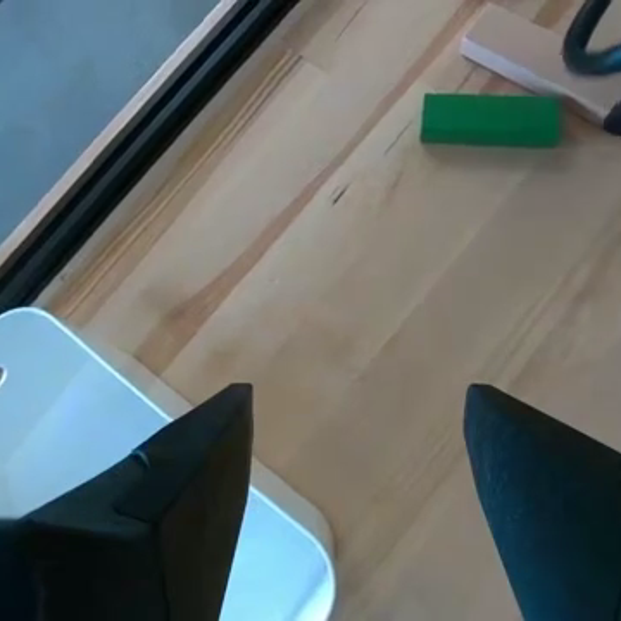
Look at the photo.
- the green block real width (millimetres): 28
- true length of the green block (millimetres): 75
